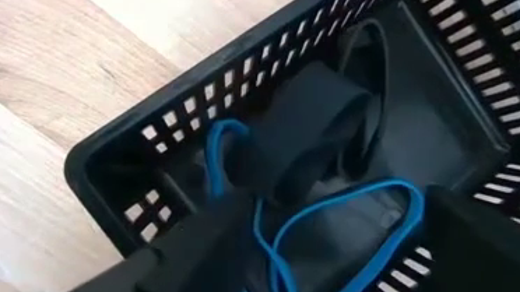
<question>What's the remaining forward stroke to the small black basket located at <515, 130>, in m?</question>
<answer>Around 0.086 meters.</answer>
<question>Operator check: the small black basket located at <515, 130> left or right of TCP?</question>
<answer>Right.</answer>
